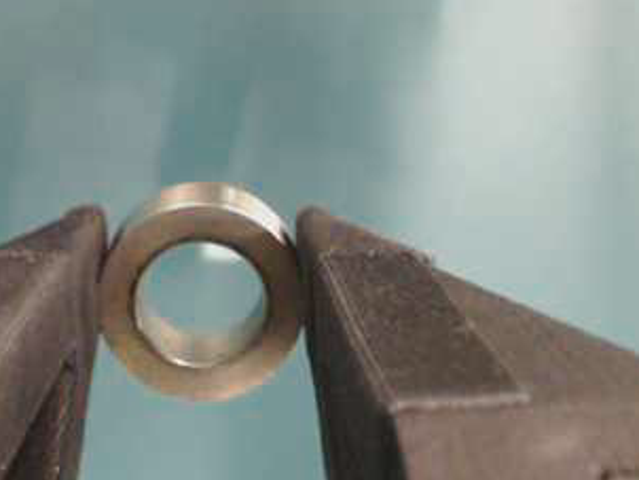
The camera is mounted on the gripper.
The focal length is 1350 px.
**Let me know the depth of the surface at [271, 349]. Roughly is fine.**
16 cm

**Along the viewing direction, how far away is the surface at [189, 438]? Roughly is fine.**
25 cm

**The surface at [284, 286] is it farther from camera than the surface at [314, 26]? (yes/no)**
no

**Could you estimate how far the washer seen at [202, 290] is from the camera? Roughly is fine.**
26 cm

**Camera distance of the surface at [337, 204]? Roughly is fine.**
26 cm

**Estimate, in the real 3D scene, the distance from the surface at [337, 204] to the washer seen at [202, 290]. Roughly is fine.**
3 cm

